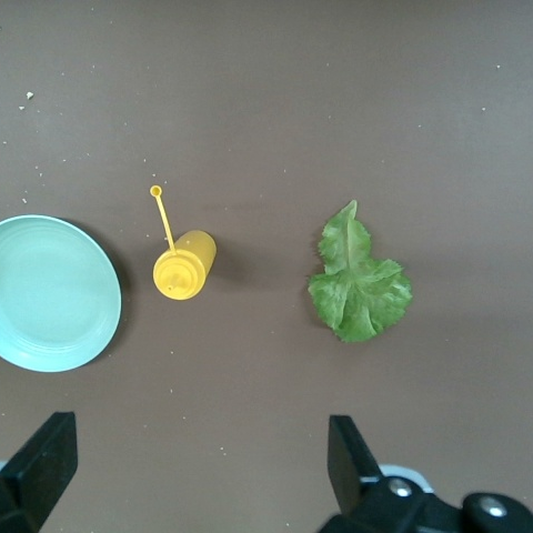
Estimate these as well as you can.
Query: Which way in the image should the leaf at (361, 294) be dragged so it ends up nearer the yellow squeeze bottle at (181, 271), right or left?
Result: left
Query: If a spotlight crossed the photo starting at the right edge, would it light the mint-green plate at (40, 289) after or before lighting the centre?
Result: after
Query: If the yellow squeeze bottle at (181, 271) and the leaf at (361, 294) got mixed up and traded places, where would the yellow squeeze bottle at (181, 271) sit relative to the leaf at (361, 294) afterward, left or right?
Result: right
